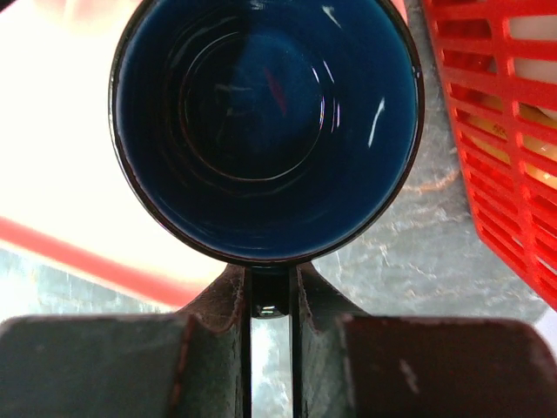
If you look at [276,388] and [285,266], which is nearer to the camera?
[285,266]

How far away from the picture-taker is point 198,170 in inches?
5.89

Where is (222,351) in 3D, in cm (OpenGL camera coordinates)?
(-0.8, -2.1, -5.0)

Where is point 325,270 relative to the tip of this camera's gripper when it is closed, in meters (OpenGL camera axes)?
(0.037, -0.025, -0.095)

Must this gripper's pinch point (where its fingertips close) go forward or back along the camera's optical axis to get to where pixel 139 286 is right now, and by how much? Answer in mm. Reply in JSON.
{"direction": "forward", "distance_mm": 64}

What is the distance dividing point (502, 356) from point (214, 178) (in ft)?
0.441

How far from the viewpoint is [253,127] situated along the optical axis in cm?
16.4

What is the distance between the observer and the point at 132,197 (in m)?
0.192

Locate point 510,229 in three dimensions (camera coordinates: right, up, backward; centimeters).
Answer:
(13.0, -1.1, -18.8)

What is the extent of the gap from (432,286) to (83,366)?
283 mm

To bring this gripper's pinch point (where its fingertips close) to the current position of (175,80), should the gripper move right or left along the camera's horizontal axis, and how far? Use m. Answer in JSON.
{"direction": "left", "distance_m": 0.038}

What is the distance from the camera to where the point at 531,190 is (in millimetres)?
154

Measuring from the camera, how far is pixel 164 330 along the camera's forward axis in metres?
0.036

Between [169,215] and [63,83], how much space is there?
11.4cm

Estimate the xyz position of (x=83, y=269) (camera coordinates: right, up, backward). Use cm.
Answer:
(-11.3, -3.4, -19.7)

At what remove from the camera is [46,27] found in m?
0.153

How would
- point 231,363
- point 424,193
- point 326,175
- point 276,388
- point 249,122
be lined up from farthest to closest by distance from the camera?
1. point 276,388
2. point 424,193
3. point 249,122
4. point 326,175
5. point 231,363

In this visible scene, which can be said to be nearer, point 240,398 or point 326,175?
point 240,398

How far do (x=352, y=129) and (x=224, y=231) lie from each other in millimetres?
64

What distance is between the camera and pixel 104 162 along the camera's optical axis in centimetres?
18.2

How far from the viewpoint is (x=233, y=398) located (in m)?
0.070

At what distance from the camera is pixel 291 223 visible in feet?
0.425

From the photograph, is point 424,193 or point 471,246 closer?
point 424,193

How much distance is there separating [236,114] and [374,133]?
0.230 feet

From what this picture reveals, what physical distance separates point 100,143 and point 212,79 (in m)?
0.072

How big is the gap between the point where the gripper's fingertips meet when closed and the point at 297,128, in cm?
5.8

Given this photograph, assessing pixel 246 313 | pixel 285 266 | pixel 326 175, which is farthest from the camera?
pixel 326 175
